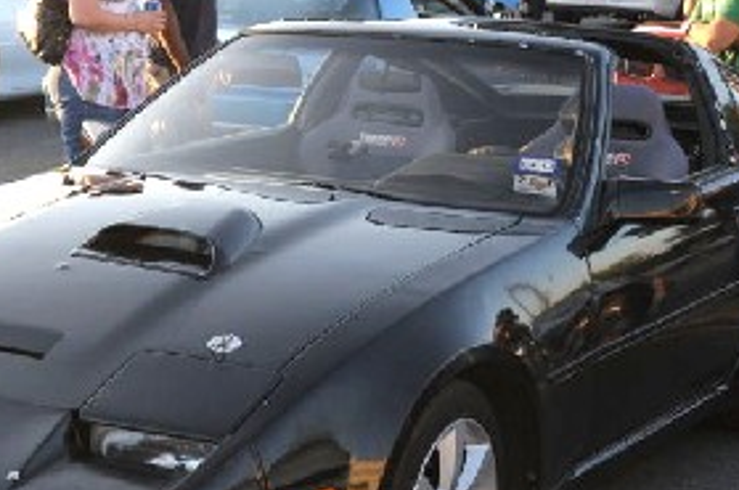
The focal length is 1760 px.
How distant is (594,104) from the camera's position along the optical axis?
4.67m

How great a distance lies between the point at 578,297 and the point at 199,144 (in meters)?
1.22

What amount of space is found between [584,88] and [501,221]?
591mm

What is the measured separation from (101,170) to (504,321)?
4.62ft

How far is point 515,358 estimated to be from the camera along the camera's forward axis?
3.90m

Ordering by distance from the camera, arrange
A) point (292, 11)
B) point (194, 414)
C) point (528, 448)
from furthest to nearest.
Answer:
point (292, 11), point (528, 448), point (194, 414)

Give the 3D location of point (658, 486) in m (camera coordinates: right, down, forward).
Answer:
(0.84, 0.70, 5.17)

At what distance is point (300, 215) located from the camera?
423 cm

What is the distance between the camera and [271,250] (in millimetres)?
3973

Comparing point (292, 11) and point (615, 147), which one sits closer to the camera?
point (615, 147)

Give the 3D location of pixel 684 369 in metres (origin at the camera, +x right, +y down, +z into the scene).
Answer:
(0.86, 0.34, 4.87)

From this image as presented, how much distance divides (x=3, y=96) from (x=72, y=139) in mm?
6081

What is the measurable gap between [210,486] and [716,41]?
443 centimetres

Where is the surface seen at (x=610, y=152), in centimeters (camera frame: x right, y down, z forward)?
(63, -24, 462)

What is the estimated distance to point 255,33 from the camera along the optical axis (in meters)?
5.18

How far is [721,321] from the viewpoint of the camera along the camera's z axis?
16.7 ft

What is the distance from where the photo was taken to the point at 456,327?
372 centimetres

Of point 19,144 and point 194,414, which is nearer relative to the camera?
point 194,414

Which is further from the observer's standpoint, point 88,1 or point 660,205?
point 88,1

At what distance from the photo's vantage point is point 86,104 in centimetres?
714

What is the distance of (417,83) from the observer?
15.8 ft

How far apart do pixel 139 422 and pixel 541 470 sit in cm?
117

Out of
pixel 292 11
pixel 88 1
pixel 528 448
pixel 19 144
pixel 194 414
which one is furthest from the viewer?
pixel 19 144
